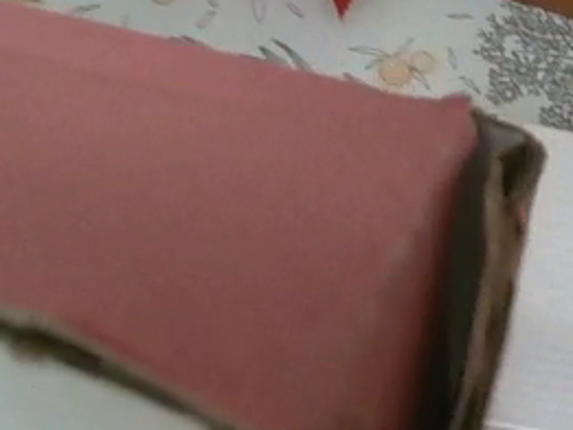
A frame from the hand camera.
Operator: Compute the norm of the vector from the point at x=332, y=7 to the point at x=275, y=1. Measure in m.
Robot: about 0.021 m
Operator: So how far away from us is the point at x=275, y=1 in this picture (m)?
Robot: about 0.319 m
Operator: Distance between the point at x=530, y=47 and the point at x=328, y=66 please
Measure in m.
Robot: about 0.078 m
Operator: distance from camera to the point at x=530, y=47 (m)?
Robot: about 0.318 m
